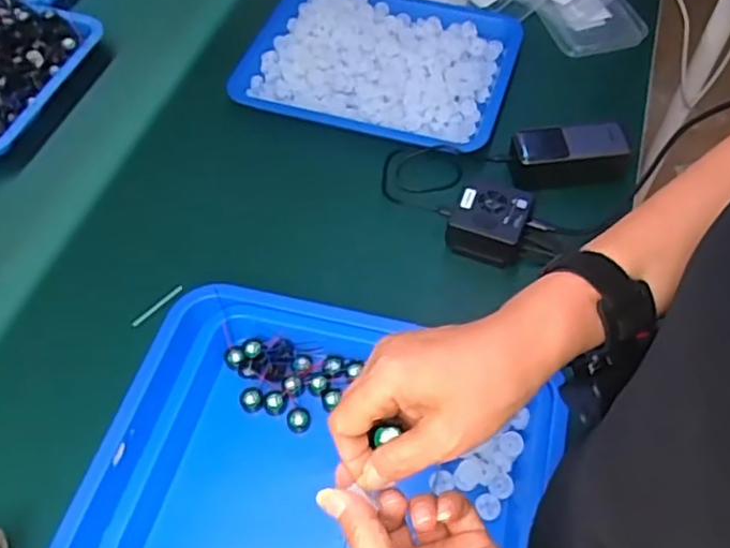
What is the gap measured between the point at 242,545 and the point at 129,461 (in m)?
0.125

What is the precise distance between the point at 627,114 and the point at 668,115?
0.333 meters

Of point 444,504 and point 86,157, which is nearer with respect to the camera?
point 444,504

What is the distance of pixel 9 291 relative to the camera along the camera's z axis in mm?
812

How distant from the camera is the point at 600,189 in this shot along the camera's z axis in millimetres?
767

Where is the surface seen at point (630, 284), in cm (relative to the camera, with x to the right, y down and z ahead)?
(14.7, 0.6, 35.9)

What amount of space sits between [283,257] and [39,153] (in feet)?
1.070

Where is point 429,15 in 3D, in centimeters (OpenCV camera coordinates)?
(8.7, -34.9, 89.3)

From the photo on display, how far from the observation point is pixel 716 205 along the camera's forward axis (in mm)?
363

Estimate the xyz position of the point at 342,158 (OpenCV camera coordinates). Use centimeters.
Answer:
(-3.0, -15.7, 90.9)

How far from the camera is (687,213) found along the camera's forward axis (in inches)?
14.47

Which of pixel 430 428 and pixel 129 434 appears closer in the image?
pixel 430 428

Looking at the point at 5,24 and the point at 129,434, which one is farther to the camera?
the point at 5,24

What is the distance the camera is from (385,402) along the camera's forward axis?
13.59 inches

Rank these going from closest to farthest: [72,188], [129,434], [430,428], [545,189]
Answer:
1. [430,428]
2. [129,434]
3. [545,189]
4. [72,188]

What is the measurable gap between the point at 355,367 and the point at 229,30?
1.912 feet

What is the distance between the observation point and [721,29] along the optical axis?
101.5cm

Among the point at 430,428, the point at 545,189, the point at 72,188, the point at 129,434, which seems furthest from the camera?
the point at 72,188

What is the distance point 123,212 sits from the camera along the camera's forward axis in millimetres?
894

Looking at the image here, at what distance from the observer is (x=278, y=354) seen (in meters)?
0.633

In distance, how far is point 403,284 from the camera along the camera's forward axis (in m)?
0.795

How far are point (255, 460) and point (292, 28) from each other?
1.788ft

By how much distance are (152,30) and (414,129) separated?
15.78 inches
